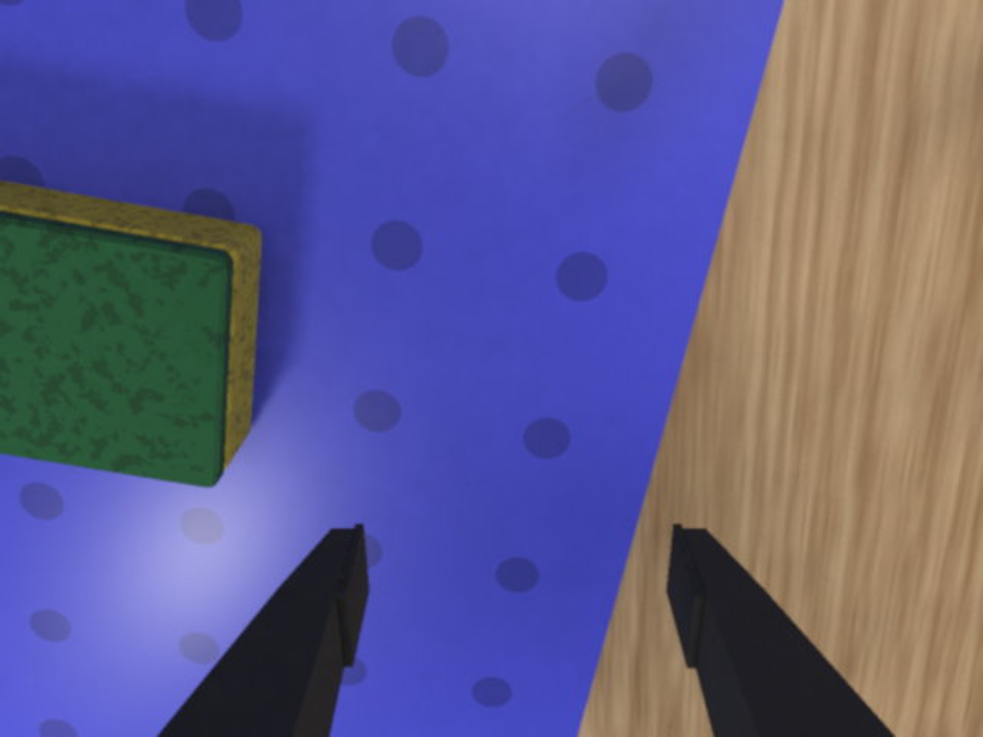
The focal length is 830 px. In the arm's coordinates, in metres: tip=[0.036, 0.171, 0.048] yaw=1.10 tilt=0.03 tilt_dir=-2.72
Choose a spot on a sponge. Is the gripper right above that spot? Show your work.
Sponge: at (125, 335)
Where the gripper would land: (519, 397)
Gap right in the picture ≈ -0.086 m
Gap up in the picture ≈ 0.028 m
Picture right, in the arm's axes = (cos(yaw), sin(yaw)) = (cos(1.10), sin(1.10)) = (0.454, 0.891)
Picture up, in the arm's axes = (-sin(yaw), cos(yaw)) = (-0.891, 0.454)
Move = gap right * picture right + gap up * picture up = -0.086 * (0.454, 0.891) + 0.028 * (-0.891, 0.454) = (-0.064, -0.064) m
Goal = tip + move = (0.036, 0.171) + (-0.064, -0.064) = (-0.028, 0.107) m
Length of the move = sqrt((-0.064)^2 + (-0.064)^2) = 0.091 m
Lined up (within 0.02 m)? 0.091 >= 0.02, so no
